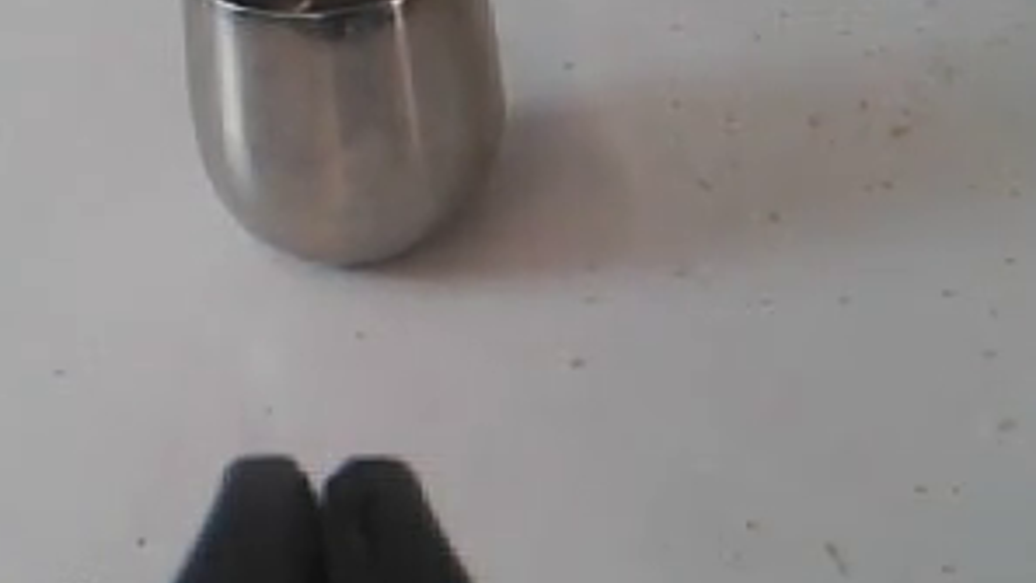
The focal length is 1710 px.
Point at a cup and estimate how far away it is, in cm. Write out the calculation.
Location: (343, 68)
Endpoints: (191, 89), (496, 51)
Apparent span = sqrt((496 - 191)^2 + (89 - 51)^2) = 307 px
Real span ≈ 6.9 cm
Depth = focal length * real span / apparent span = 1710 * 6.9 / 307 = 38.4 cm
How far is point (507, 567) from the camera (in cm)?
31.9
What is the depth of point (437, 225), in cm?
39.5
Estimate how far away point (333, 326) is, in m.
0.384
